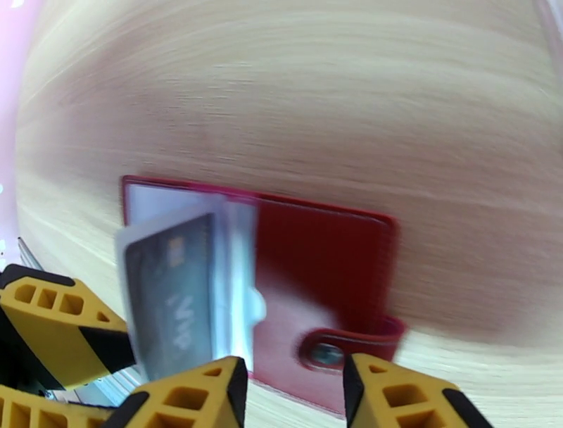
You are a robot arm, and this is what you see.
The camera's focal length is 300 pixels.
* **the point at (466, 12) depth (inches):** 3
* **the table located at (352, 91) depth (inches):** 4
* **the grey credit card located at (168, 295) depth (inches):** 4
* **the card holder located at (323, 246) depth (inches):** 5
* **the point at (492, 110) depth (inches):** 3
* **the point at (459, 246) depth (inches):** 4
